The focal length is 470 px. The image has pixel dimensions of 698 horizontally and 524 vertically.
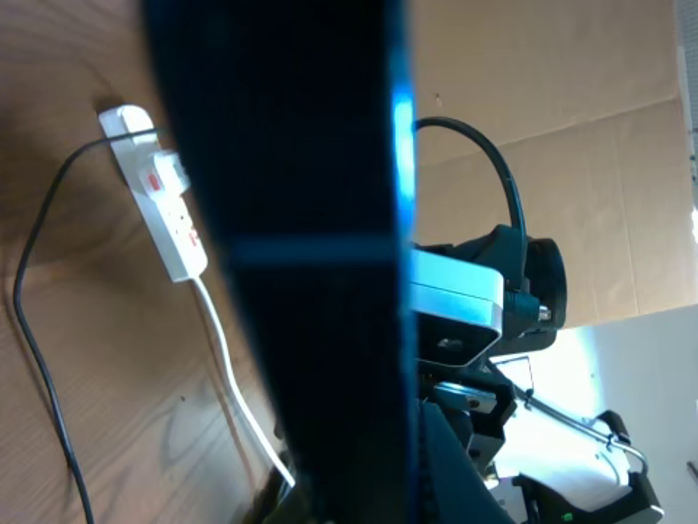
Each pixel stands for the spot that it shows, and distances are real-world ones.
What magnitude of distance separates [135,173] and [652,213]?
85.2 centimetres

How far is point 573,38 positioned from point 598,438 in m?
0.680

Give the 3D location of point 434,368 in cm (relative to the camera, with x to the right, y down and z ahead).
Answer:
(3.5, 4.3, 18.8)

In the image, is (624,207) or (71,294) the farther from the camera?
(624,207)

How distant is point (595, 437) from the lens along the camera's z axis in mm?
365

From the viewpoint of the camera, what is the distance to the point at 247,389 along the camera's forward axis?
681 millimetres

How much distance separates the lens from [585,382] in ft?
11.379

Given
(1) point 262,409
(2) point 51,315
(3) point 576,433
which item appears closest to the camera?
(3) point 576,433

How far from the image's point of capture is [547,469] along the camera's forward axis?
34.1 cm

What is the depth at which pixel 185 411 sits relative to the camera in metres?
0.552

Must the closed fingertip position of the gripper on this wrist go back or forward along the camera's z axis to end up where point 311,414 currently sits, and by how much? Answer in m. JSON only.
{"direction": "back", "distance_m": 0.035}

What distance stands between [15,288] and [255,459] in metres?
0.390

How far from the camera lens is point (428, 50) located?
82.7 cm

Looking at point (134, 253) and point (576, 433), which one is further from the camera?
point (134, 253)

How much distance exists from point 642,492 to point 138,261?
0.529m

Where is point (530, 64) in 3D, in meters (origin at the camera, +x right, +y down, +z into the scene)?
(0.316, -0.344, 0.795)

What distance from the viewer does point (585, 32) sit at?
29.78 inches

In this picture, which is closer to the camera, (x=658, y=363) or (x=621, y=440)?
(x=621, y=440)

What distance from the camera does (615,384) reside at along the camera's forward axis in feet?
11.269

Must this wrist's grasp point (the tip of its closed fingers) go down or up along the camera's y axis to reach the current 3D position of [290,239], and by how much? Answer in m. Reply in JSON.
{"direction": "up", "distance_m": 0.036}

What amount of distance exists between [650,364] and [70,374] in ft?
12.828

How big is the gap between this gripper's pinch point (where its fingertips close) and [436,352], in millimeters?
80

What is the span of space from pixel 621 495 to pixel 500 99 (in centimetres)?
67.5

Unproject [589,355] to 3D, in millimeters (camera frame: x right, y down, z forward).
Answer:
(1817, 708, 3401)

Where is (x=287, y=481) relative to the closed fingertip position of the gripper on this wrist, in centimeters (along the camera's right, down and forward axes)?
(-9.9, 29.6, 62.5)

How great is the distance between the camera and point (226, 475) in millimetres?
594

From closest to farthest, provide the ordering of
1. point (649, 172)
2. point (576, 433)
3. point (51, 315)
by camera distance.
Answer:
point (576, 433), point (51, 315), point (649, 172)
